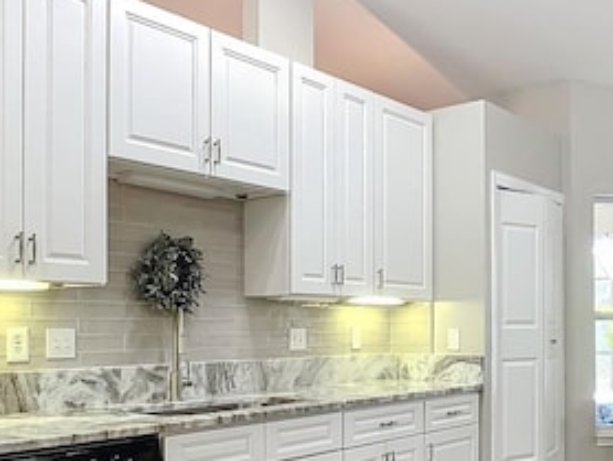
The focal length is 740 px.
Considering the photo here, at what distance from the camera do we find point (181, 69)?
300 centimetres

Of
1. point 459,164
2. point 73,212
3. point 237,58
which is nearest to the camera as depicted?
point 73,212

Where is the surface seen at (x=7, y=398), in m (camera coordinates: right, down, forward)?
(-1.06, 0.61, 2.69)

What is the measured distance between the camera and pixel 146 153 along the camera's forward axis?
112 inches

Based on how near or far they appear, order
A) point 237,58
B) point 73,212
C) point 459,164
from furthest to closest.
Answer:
point 459,164 > point 237,58 > point 73,212

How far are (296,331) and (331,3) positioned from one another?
1872 millimetres

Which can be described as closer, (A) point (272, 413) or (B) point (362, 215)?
(A) point (272, 413)

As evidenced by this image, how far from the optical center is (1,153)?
2.49 metres

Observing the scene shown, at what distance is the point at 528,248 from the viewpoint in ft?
14.2

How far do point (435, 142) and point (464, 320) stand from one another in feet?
3.40

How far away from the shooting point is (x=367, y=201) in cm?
379

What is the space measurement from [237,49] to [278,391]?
1620mm

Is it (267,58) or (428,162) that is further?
(428,162)

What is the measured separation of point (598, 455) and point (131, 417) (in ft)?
10.8

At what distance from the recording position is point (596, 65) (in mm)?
4610

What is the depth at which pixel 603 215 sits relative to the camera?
16.0 feet

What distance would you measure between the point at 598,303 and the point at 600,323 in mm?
134

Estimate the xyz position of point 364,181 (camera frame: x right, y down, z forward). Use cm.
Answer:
(31, -23, 378)

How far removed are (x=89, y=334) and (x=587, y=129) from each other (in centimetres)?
342

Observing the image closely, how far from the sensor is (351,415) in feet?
10.4

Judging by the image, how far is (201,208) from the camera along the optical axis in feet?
11.4

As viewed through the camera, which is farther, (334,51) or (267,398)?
(334,51)

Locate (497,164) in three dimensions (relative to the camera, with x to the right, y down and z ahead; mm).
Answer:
(1087, -364, 4167)
